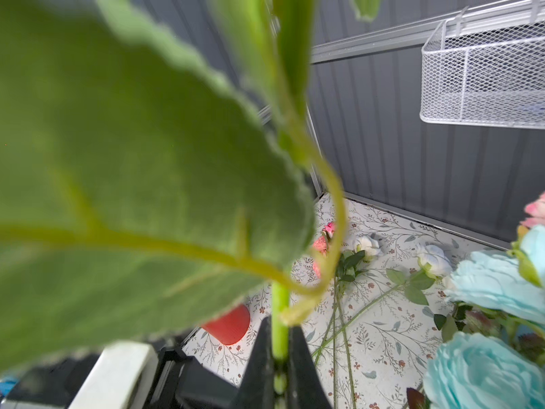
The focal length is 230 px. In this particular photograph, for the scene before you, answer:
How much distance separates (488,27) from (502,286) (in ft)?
1.296

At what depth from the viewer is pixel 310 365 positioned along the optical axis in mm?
68

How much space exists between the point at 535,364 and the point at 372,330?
435 millimetres

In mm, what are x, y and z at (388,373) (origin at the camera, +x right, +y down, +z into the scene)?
(232, 315, 454)

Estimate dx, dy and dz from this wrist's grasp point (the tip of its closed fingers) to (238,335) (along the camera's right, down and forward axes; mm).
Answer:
(-91, 277, 527)

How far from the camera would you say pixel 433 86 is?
0.370 m

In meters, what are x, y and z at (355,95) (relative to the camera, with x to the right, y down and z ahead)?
(0.223, -0.275, 0.603)

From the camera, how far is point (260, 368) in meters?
0.067

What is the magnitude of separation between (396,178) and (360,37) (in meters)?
0.373

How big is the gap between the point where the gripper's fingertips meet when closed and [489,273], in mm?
154

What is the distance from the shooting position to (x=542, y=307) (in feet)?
0.418

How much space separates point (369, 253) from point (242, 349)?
0.410m

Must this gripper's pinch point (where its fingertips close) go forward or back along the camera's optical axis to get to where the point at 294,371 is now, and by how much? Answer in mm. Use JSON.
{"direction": "back", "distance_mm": 30}

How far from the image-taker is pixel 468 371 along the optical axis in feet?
0.433

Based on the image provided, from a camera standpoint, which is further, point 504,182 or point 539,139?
point 504,182

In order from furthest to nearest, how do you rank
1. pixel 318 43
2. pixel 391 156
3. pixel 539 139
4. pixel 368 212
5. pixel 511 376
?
pixel 368 212 > pixel 391 156 > pixel 318 43 > pixel 539 139 > pixel 511 376

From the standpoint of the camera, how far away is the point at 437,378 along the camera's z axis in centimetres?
14.4

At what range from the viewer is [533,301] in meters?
0.131

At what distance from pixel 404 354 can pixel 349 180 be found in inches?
20.77

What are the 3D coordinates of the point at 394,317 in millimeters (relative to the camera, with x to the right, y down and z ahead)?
(278, 240, 516)

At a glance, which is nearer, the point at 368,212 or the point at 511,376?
the point at 511,376

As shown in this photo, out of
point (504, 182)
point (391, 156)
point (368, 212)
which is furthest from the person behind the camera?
point (368, 212)

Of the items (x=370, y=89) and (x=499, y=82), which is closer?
(x=499, y=82)

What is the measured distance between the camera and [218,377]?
0.168 m

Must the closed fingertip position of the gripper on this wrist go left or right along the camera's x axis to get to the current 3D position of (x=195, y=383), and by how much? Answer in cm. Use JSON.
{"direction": "left", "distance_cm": 5.6}

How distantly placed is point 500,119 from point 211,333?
699 millimetres

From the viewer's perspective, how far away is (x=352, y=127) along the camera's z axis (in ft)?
2.224
